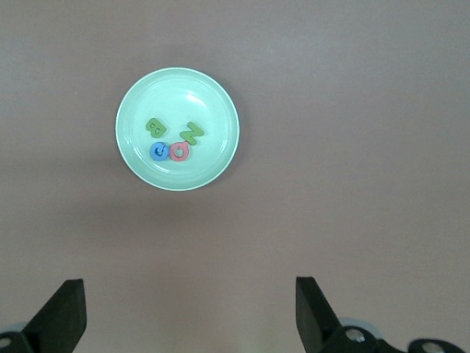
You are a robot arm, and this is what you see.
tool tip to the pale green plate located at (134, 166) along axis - 42.4 centimeters
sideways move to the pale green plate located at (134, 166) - Left: 11.6 centimeters
